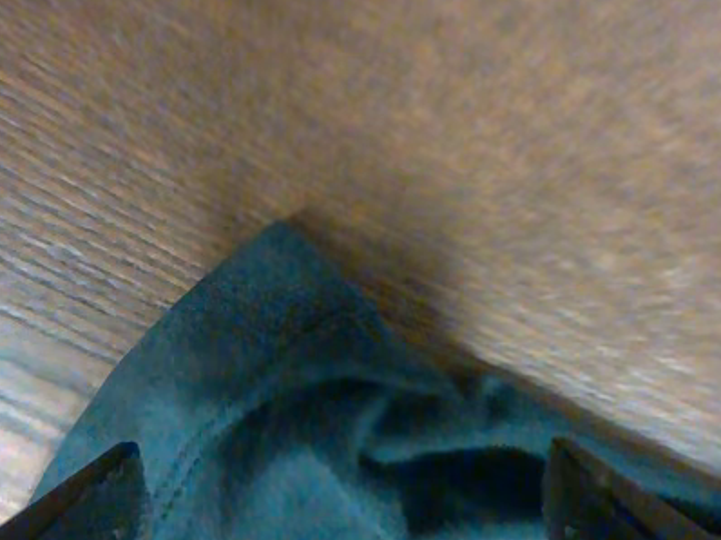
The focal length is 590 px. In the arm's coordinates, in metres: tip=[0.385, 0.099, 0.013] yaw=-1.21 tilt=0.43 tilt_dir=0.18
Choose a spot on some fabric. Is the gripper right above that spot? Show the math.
Fabric: at (345, 470)
Going straight down, the gripper lands at: (336, 430)
Error right in the image ≈ 0.002 m
Error up in the image ≈ -0.008 m
Image right, in the arm's axes = (cos(yaw), sin(yaw)) = (cos(-1.21), sin(-1.21)) = (0.353, -0.936)
Image up, in the arm's axes = (-sin(yaw), cos(yaw)) = (0.936, 0.353)
Move = error right × image right + error up × image up = 0.002 × (0.353, -0.936) + (-0.008) × (0.936, 0.353) = (-0.007, -0.005) m
Goal = tip + move = (0.385, 0.099) + (-0.007, -0.005) = (0.378, 0.094) m
Length of the move = √((-0.007)² + (-0.005)²) = 0.009 m
Lined up (within 0.02 m)? 0.009 < 0.02, so yes
